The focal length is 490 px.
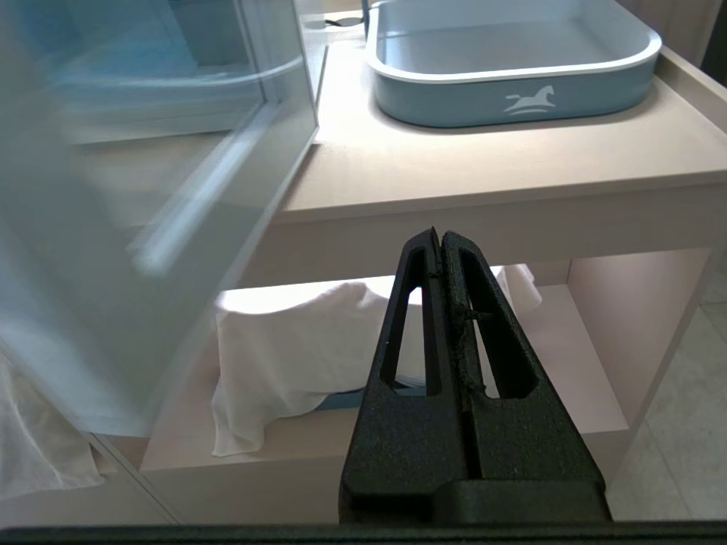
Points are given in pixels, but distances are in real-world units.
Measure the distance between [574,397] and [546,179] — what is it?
1.692 ft

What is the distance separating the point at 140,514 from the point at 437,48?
0.97m

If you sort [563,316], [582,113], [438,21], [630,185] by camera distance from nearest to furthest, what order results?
1. [630,185]
2. [582,113]
3. [438,21]
4. [563,316]

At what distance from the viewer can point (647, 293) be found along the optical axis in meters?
0.67

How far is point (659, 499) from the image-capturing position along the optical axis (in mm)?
1071

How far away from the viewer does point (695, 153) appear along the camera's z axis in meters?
0.46

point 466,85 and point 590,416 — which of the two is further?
point 590,416

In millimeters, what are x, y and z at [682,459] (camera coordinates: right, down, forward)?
(770, 453, 1127)

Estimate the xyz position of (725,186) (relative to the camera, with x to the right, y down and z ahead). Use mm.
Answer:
(358, -85, 459)

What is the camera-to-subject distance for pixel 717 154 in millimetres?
457

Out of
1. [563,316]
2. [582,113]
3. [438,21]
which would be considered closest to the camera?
[582,113]

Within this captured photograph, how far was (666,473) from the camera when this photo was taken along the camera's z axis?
1.11 metres

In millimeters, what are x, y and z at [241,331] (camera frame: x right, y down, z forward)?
(-182, 89, 754)

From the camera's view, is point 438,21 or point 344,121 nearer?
point 344,121

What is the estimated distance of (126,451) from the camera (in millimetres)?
810

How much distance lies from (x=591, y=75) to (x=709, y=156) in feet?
0.48

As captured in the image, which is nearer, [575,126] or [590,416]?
[575,126]

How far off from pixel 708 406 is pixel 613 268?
74.1cm

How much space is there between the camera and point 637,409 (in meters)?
0.74

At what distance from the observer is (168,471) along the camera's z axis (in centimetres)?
84.2

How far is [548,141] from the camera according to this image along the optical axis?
0.51m

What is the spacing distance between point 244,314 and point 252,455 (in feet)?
0.85

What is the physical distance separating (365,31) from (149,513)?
3.055ft
